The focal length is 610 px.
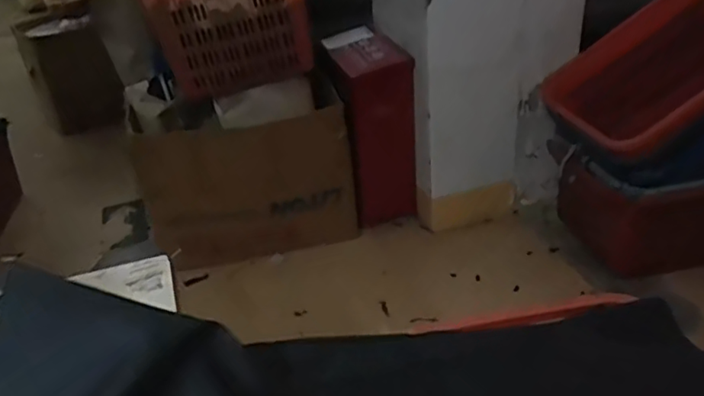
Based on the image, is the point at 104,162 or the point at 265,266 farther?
the point at 104,162

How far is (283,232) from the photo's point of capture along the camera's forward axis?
1.711 m

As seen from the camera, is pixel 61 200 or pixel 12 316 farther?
pixel 61 200

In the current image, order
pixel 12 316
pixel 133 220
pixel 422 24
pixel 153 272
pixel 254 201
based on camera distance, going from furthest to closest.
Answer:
pixel 133 220 > pixel 254 201 > pixel 422 24 > pixel 153 272 > pixel 12 316

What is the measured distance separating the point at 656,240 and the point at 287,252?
0.940 meters

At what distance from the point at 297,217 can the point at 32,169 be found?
3.827 ft

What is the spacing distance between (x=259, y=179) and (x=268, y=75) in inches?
11.85

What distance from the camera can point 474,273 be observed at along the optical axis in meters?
1.592

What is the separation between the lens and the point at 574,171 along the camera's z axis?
58.22 inches

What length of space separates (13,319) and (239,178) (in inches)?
55.20

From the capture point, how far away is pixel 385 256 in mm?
1691

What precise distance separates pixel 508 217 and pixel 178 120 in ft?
2.955

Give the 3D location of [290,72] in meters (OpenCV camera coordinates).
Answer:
(-0.150, -0.309, 1.499)

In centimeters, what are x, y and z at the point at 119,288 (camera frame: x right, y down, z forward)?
(-21.9, 8.6, 57.8)

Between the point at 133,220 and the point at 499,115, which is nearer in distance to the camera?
the point at 499,115

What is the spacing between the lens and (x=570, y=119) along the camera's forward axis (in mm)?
1366

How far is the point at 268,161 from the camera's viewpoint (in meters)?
1.635

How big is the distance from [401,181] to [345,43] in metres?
0.422

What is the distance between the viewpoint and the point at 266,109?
1.553 metres

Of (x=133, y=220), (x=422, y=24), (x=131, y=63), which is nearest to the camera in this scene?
(x=422, y=24)

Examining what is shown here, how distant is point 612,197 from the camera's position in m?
1.361

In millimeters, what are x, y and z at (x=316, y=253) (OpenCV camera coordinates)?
(-99, 157, 1724)

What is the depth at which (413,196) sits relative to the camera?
5.744ft
